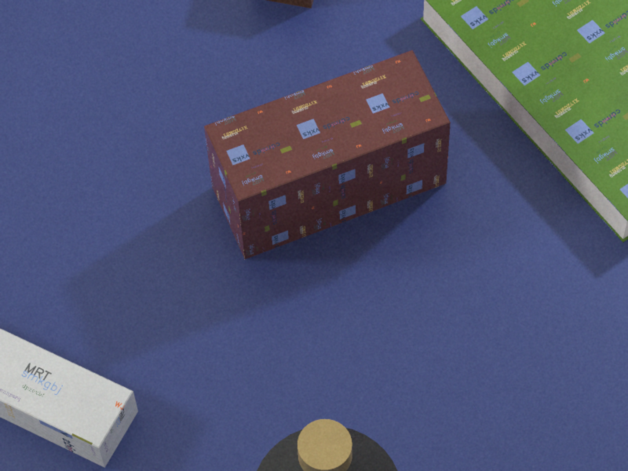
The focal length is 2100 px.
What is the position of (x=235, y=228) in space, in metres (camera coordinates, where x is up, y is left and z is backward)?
(0.005, 0.057, -1.541)

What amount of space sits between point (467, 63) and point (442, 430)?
30.4 centimetres

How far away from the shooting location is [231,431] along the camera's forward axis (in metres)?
1.492

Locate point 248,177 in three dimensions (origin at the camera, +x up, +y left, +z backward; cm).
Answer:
(4.1, 4.6, -148.4)

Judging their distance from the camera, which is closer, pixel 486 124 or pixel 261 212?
pixel 261 212

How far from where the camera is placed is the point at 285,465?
1.188 m

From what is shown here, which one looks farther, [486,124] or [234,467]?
[486,124]

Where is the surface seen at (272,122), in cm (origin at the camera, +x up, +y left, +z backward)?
(8.1, 3.0, -150.4)

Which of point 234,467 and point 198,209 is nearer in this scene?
point 234,467

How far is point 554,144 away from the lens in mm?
1566

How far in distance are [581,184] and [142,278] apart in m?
0.333

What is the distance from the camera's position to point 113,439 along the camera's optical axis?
1.472 m

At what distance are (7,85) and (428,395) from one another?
0.415m

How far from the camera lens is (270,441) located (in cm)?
148.8

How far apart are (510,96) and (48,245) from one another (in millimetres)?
365

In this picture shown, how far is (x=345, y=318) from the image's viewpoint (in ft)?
5.025

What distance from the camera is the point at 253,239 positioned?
60.38 inches

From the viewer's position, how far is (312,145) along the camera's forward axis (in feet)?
4.904

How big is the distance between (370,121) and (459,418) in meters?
0.221

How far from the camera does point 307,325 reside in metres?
1.529

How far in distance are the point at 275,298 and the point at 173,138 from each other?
15.8 centimetres
